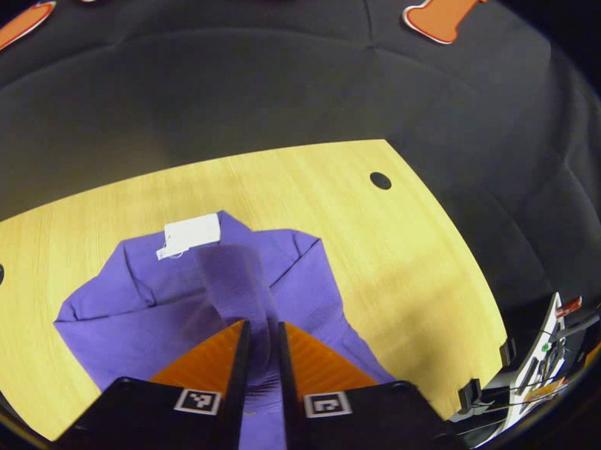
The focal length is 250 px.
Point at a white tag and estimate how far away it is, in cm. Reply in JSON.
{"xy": [191, 234], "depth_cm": 39.6}
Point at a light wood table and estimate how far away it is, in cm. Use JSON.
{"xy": [390, 255], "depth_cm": 41.7}
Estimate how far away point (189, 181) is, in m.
0.46
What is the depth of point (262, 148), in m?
0.51
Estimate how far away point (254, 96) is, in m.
0.33
